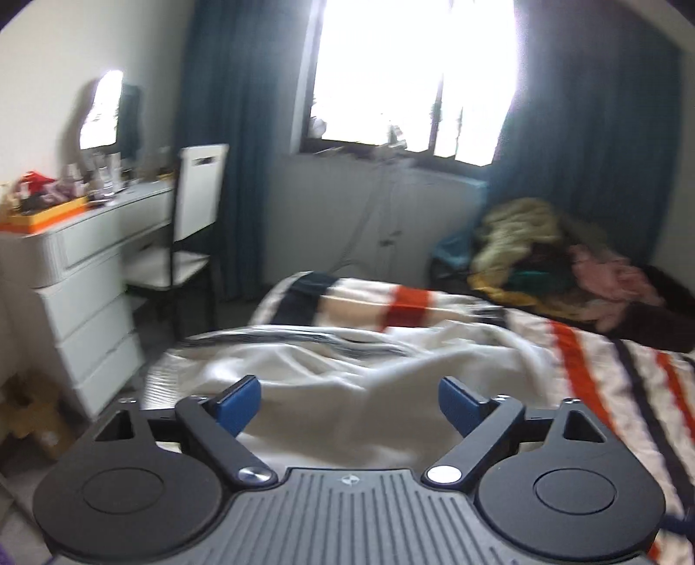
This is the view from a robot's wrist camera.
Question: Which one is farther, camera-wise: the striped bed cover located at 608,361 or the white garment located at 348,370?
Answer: The striped bed cover is farther.

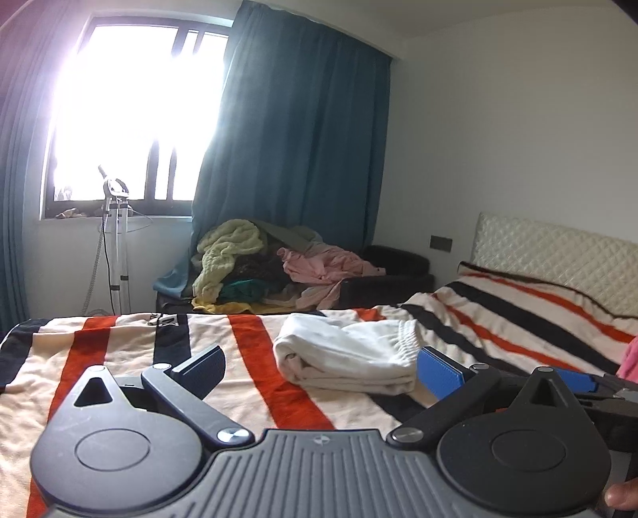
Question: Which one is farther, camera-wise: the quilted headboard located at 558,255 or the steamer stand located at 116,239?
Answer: The steamer stand is farther.

